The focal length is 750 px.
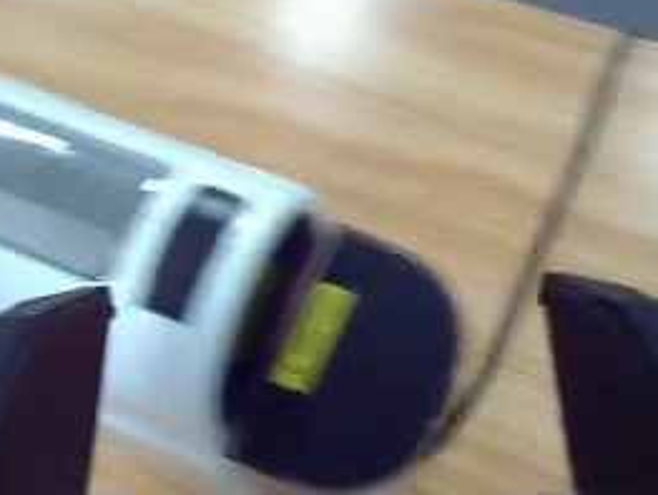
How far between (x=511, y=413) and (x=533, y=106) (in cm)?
22.5

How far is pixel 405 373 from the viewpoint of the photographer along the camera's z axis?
0.276 m

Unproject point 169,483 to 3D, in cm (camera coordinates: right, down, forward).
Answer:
(-9.4, 13.9, 42.7)

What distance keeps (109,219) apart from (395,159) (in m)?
0.302

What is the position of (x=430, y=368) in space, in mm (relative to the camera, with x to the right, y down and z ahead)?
(38, 45, 276)

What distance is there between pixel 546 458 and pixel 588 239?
0.149 meters

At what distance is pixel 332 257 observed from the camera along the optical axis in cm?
30.0

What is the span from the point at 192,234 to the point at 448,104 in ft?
1.115

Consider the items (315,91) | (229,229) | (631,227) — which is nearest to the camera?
(229,229)

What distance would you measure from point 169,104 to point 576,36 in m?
0.302

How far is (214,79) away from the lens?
1.862 feet

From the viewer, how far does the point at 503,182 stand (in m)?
0.514

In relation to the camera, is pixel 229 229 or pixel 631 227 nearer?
pixel 229 229

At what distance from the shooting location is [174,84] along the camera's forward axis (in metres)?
0.567

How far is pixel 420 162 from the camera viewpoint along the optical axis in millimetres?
525

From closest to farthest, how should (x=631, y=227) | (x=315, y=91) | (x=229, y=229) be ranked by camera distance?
(x=229, y=229) → (x=631, y=227) → (x=315, y=91)

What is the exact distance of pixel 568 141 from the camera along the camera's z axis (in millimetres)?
527

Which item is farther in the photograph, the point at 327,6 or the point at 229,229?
the point at 327,6

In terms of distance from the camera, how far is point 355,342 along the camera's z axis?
282 mm

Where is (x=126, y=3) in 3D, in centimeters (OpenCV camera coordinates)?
(-15.8, -18.9, 60.6)

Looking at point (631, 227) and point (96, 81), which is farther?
point (96, 81)

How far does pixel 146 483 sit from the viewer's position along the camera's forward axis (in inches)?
16.80

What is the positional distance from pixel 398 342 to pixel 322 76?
326 mm
